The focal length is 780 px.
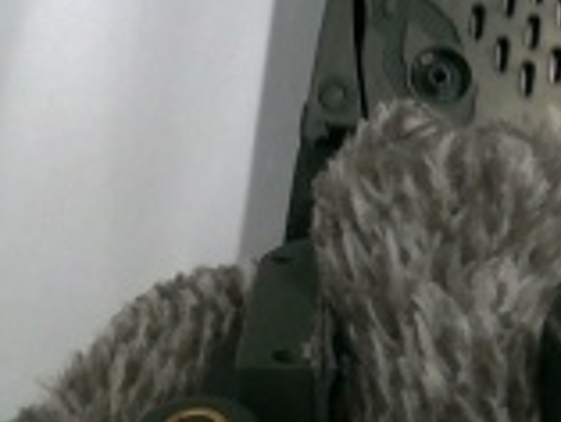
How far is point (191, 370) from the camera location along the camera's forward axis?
9.2cm

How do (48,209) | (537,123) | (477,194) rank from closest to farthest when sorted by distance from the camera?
(477,194), (537,123), (48,209)

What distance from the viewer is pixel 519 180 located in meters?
0.081

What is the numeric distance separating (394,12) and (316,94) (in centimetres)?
2.0

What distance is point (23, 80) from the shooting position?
0.495 feet

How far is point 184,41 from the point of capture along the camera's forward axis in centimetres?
15.5

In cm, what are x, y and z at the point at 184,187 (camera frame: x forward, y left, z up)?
(14.6, 1.8, 0.4)

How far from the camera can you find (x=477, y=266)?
0.080 m

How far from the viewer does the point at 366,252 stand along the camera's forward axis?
0.082 m

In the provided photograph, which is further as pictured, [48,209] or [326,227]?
[48,209]

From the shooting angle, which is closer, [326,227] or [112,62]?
[326,227]

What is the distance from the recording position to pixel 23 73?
0.497 feet

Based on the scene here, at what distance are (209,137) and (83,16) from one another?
35 mm

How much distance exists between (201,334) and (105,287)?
0.051 metres

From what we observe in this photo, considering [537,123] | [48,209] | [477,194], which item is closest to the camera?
[477,194]

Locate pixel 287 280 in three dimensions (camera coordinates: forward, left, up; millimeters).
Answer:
(87, -1, -8)

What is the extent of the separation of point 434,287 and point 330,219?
14mm

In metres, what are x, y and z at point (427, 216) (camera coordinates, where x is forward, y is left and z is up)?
(0.082, -0.016, -0.001)

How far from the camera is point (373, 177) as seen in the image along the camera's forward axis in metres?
0.086

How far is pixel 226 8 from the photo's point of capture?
0.519 feet

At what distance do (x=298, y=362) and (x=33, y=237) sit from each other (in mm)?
84

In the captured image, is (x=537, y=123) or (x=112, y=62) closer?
(x=537, y=123)
